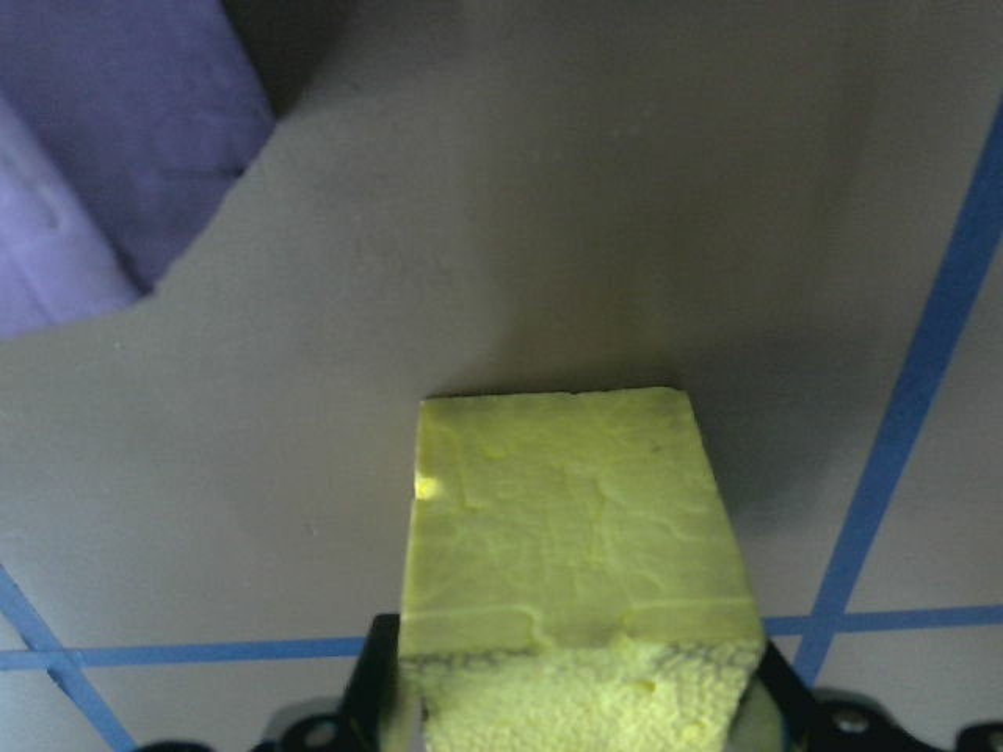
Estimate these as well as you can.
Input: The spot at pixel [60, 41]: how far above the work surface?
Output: 5 cm
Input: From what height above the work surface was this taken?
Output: 13 cm
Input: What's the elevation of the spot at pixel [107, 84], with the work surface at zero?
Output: 4 cm
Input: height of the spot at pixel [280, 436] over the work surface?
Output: 0 cm
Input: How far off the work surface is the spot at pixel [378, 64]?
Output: 0 cm
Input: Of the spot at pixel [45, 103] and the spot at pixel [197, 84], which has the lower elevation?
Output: The spot at pixel [197, 84]
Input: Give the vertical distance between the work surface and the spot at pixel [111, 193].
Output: 5 cm
